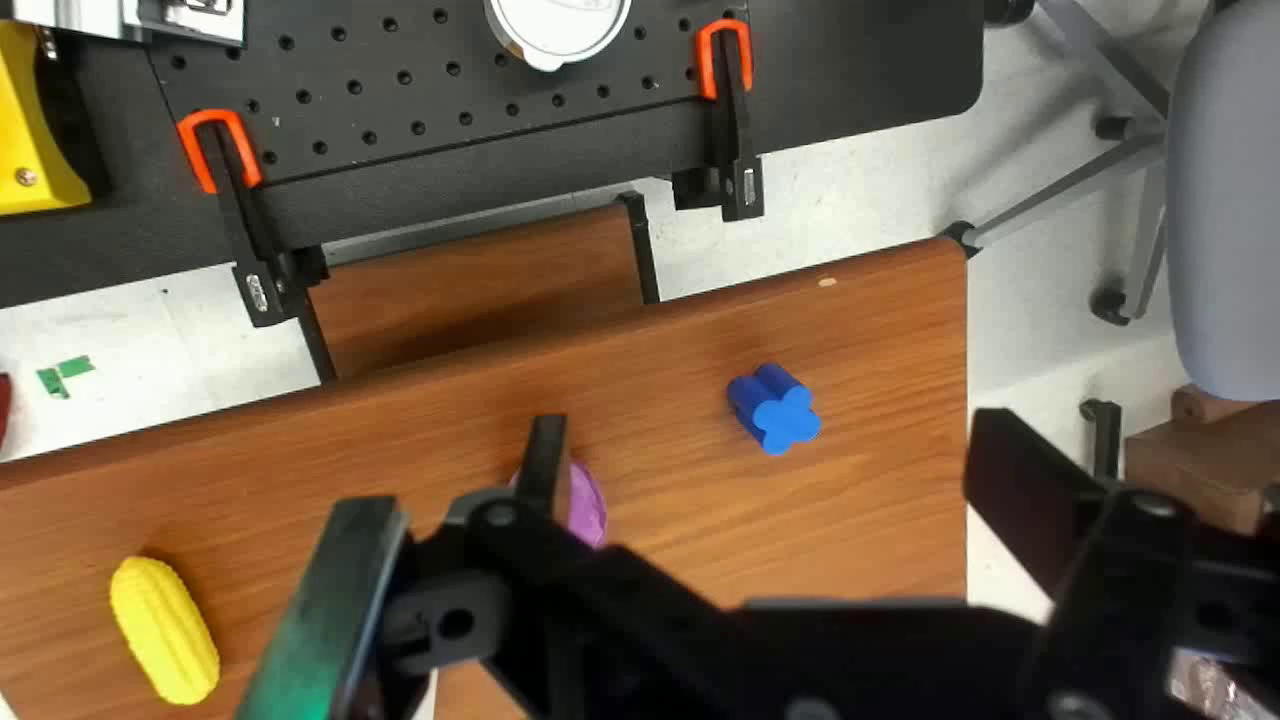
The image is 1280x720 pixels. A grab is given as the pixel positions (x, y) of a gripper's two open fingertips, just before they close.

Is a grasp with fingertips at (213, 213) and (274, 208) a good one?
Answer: Yes

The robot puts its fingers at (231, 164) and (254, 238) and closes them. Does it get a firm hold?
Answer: No

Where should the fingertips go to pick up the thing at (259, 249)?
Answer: [[208, 228], [289, 216]]

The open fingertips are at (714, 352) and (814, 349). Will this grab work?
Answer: No

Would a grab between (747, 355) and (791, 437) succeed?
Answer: Yes

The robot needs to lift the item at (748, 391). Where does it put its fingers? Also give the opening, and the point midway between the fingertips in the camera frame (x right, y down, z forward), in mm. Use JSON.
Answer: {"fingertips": [[721, 420], [808, 378]], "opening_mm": 58, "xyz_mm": [71, 21, 431]}

